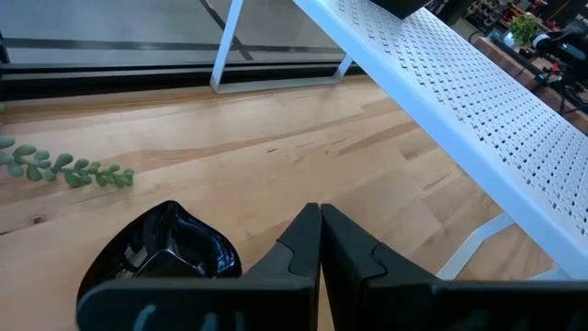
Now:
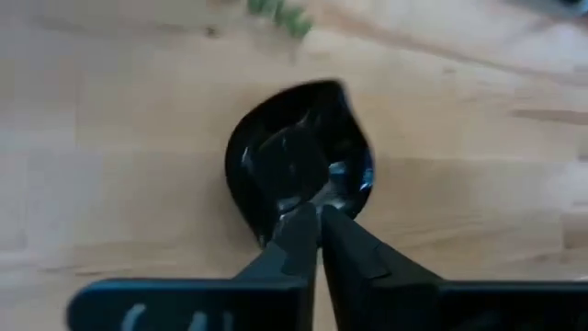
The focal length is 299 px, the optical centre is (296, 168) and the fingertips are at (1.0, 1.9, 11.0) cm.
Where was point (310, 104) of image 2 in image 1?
[152, 228]
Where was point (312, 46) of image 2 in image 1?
[142, 186]
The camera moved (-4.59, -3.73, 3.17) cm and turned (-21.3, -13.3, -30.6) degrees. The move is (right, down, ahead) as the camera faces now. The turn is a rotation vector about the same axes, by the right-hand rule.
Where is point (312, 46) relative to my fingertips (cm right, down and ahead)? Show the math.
In image 1: (142, 186)
Lens distortion: small
Without the rotation = (142, 186) rotated by (21.3, 13.3, 30.6) degrees = (251, 14)
Shift in x = 251 - 312 = -61 px
Pixels from centre = 251 - 296 = -45 px
Depth = (focal length × move right - pixels from centre × move ahead) / shift = (299 × (-4.59) - (-45) × 3.17) / (-61) = (-1372.41 - (-142.65)) / (-61) = -1229.76 / (-61) = 20.2 cm
Right of the camera = (x - centre x) × depth / focal length = (312 - 296) × 20.2 / 299 = 1.1 cm
Down from the camera = (y - centre y) × depth / focal length = (46 - 168) × 20.2 / 299 = -8.2 cm
Offset = (right, down, depth) - fingertips = (1.1, -8.2, 20.2) - (1.0, 1.9, 11.0) = (0.1, -10.1, 9.2) cm
Between the fingers? no
